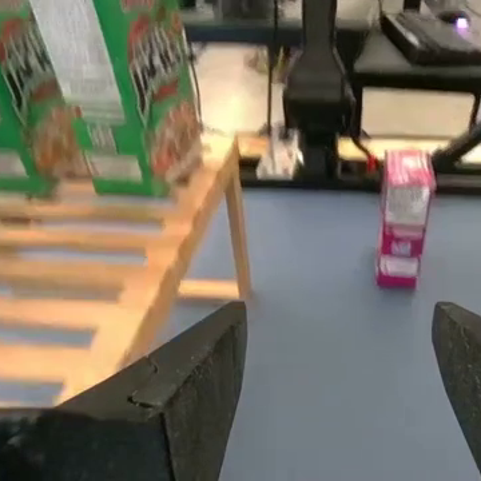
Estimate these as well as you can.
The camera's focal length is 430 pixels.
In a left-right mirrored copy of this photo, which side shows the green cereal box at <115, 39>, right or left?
Right

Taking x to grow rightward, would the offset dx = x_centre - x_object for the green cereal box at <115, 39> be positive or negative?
Positive

